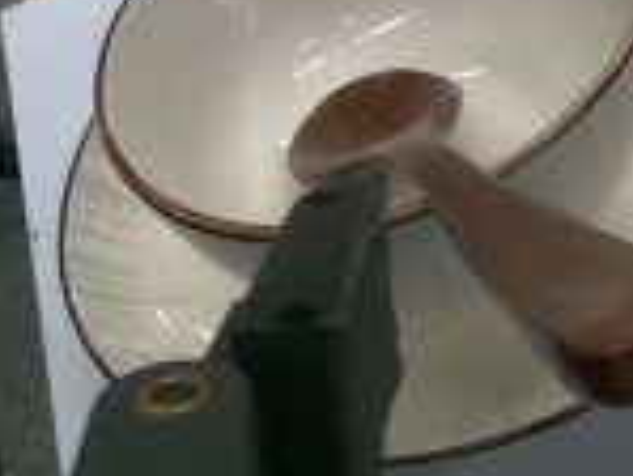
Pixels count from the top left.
Point (482, 65) nearer to the lens than point (82, 70)?
(A) No (B) Yes
(B) Yes
For point (138, 163) and point (214, 325), which is farther from the camera?
(A) point (214, 325) (B) point (138, 163)
(A) point (214, 325)
Compute the norm of the vector from point (146, 414) to point (482, 65).
(A) 16 cm (B) 8 cm
(A) 16 cm
Looking at this photo, what's the depth of point (146, 414)?
(A) 15 cm (B) 4 cm (C) 8 cm
(C) 8 cm
What distance separates point (460, 350) from the camera?
(A) 133 cm (B) 71 cm (C) 38 cm (D) 20 cm
(D) 20 cm
Say the depth of point (494, 388).
(A) 8 cm (B) 30 cm (C) 19 cm (D) 12 cm
(C) 19 cm
